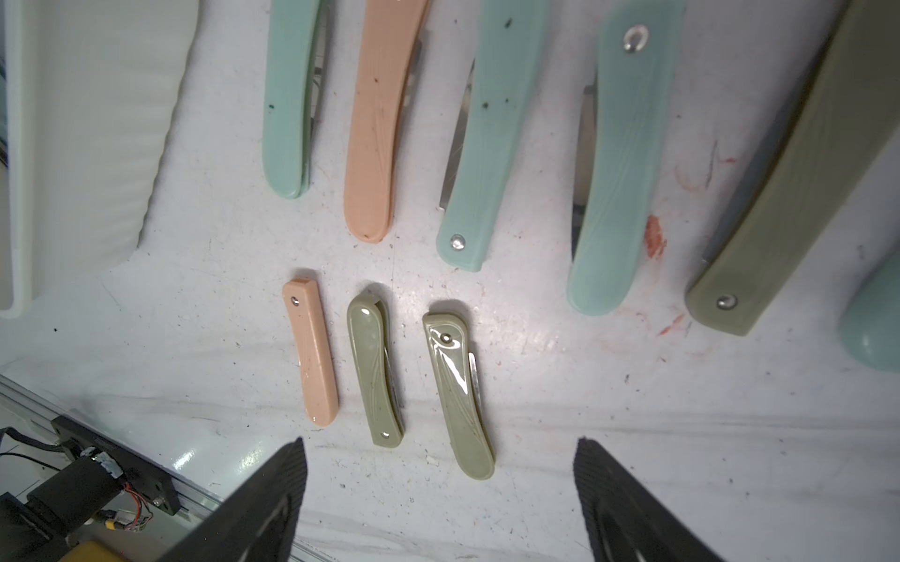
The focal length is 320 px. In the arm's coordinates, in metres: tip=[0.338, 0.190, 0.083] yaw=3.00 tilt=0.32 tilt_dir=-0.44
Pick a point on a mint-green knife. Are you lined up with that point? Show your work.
Mint-green knife: at (626, 102)
Where the gripper would land: (482, 339)
Gap right in the image ≈ 0.042 m
Gap up in the image ≈ 0.095 m
Image right, in the arm's axes = (cos(yaw), sin(yaw)) = (cos(3.00), sin(3.00)) = (-0.990, 0.141)
Image up, in the arm's axes = (-sin(yaw), cos(yaw)) = (-0.141, -0.990)
Move = gap right × image right + gap up × image up = 0.042 × (-0.990, 0.141) + 0.095 × (-0.141, -0.990) = (-0.055, -0.088) m
Target = tip + move = (0.338, 0.190) + (-0.055, -0.088) = (0.283, 0.102) m
Length of the move = √((-0.055)² + (-0.088)²) = 0.104 m
Lined up (within 0.02 m)? 0.104 ≥ 0.02, so no
